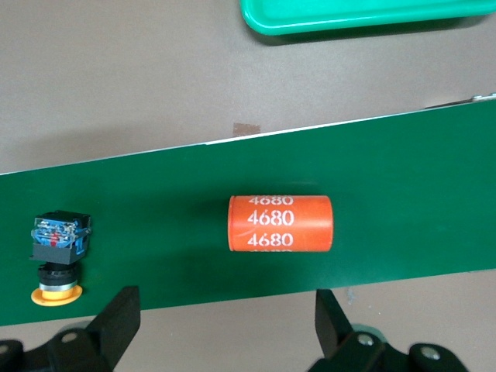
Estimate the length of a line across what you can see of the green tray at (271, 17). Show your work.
Physical size ≈ 19.8 cm
Edge pixels: (244, 17), (456, 17)
Apparent size = 456 - 244 = 212 px
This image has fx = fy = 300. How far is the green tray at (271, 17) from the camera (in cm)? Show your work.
Distance = focal length · physical size / apparent size = 300 · 19.8 / 212 = 28.0 cm
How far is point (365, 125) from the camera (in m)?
0.251
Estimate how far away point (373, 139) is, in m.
0.253
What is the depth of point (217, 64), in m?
0.314
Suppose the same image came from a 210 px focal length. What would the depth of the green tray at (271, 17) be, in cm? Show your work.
Distance = focal length · physical size / apparent size = 210 · 19.8 / 212 = 19.6 cm
